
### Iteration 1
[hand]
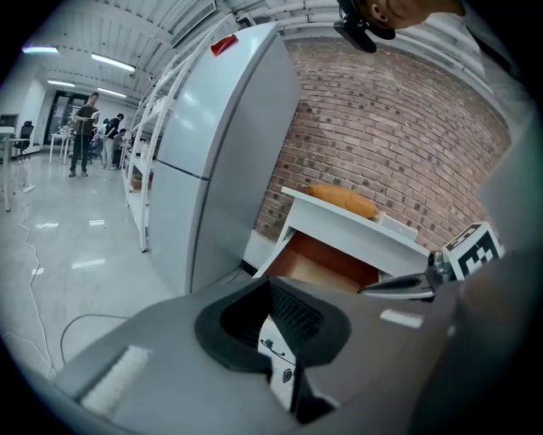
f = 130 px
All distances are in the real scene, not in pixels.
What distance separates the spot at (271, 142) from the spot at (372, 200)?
Estimated: 70.5 centimeters.
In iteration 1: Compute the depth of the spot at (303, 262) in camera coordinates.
I'd say 41.8 centimeters.

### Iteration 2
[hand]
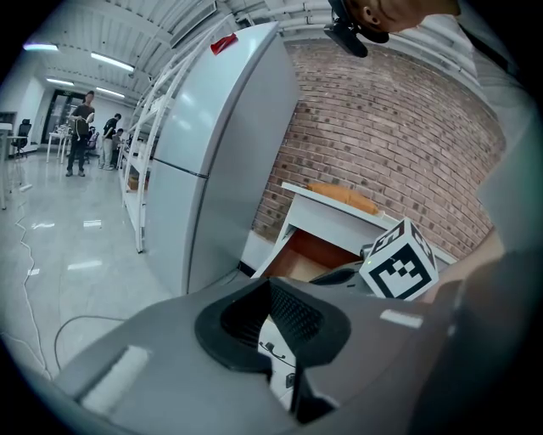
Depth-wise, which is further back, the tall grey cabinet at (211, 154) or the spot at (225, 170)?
Probably the spot at (225, 170).
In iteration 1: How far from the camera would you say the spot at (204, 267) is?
I'd estimate 61.9 centimeters.
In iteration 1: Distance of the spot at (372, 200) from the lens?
65.8 centimeters, roughly.
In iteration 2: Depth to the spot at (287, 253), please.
Close to 42.5 centimeters.
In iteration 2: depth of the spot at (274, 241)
I'd say 94.3 centimeters.
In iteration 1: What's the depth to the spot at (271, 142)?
It's 69.1 centimeters away.
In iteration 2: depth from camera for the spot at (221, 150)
Estimated at 42.7 centimeters.
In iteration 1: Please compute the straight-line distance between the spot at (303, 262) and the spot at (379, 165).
It's about 76.4 centimeters.
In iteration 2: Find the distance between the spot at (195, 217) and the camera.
Approximately 45.3 centimeters.
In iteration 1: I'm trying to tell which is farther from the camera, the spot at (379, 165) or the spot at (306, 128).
It would be the spot at (306, 128).
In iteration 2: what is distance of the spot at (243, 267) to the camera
Looks like 101.9 centimeters.
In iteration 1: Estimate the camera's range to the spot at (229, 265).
About 88.3 centimeters from the camera.
